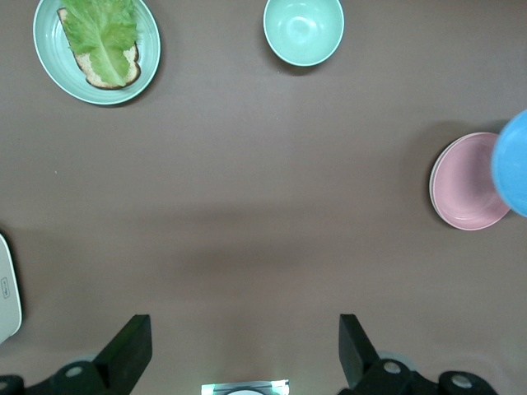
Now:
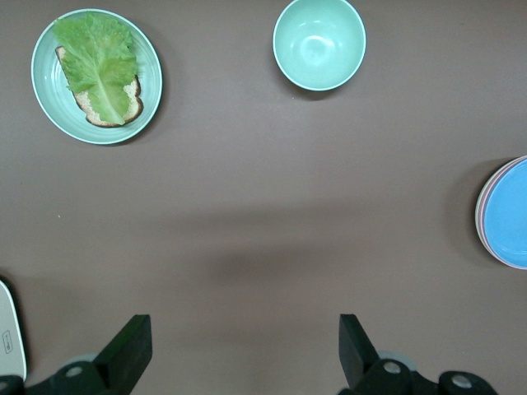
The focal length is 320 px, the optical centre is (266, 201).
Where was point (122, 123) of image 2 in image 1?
[122, 84]
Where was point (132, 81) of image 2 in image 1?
[132, 46]
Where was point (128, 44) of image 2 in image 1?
[130, 11]
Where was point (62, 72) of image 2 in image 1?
[63, 33]
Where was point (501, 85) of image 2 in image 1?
[455, 73]
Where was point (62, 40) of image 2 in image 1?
[65, 2]
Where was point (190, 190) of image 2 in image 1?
[182, 152]
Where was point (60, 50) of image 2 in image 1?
[62, 12]
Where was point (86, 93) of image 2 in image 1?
[87, 55]
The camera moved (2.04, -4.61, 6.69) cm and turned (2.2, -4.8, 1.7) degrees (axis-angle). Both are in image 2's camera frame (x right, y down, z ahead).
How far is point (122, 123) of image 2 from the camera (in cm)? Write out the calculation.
In image 1: (122, 84)
Lens distortion: small
Without the rotation = (122, 84) rotated by (-2.2, 4.8, -1.7) degrees = (152, 105)
Shift in x = 152 - 122 = 30 px
Pixels from centre = 152 - 266 = -114 px
Depth = (focal length * move right - pixels from centre * move ahead) / shift = (320 * 2.04 - (-114) * 6.69) / 30 = (652.8 - (-762.66)) / 30 = 1415.46 / 30 = 47.2 cm
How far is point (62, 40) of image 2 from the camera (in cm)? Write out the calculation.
In image 1: (65, 2)
Lens distortion: small
Without the rotation = (65, 2) rotated by (-2.2, 4.8, -1.7) degrees = (99, 33)
Shift in x = 99 - 62 = 37 px
Pixels from centre = 99 - 266 = -167 px
Depth = (focal length * move right - pixels from centre * move ahead) / shift = (320 * 2.04 - (-167) * 6.69) / 37 = (652.8 - (-1117.23)) / 37 = 1770.03 / 37 = 47.8 cm
